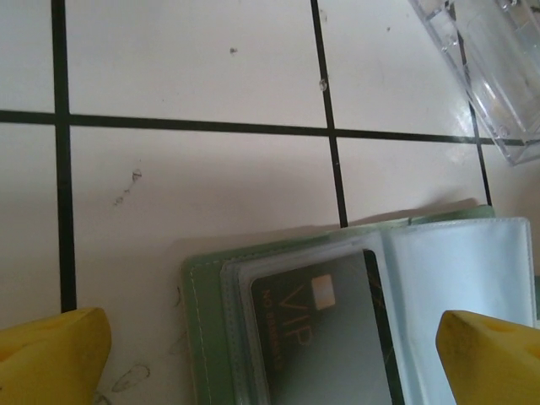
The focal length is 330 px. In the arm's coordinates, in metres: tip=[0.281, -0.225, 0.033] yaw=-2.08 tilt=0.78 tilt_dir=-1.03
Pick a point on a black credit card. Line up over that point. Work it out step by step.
Black credit card: at (323, 356)
Spot straight below the gripper: (252, 319)
Error right in the picture ≈ 0.026 m
Error up in the picture ≈ -0.014 m
Picture right, in the arm's axes = (cos(yaw), sin(yaw)) = (cos(-2.08), sin(-2.08)) = (-0.487, -0.873)
Picture up, in the arm's axes = (-sin(yaw), cos(yaw)) = (0.873, -0.487)
Move = error right · picture right + error up · picture up = 0.026 · (-0.487, -0.873) + (-0.014) · (0.873, -0.487) = (-0.025, -0.016) m
Goal = tip + move = (0.281, -0.225) + (-0.025, -0.016) = (0.256, -0.241) m
Length of the move = √((-0.025)² + (-0.016)²) = 0.030 m
Lined up already (within 0.02 m)? 0.030 ≥ 0.02, so no
